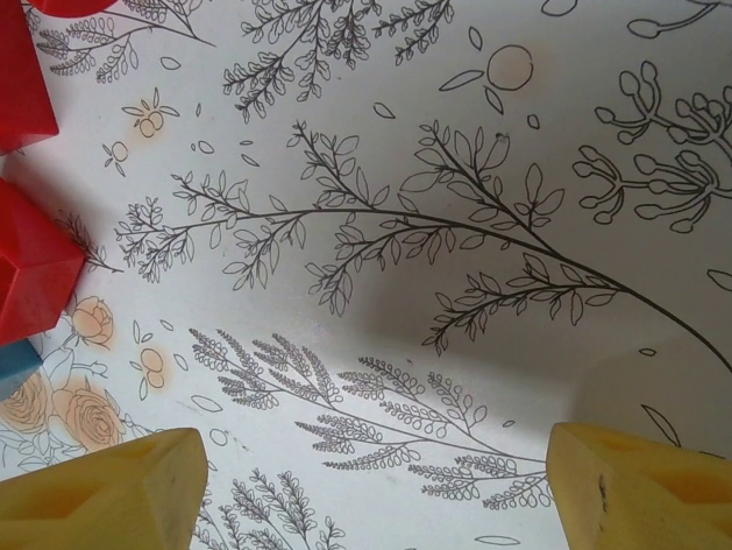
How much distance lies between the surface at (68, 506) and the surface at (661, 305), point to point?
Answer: roughly 11.3 centimetres
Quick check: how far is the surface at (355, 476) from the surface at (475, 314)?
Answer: roughly 5.9 centimetres
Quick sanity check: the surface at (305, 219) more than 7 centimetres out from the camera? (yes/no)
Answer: yes
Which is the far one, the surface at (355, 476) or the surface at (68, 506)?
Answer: the surface at (355, 476)
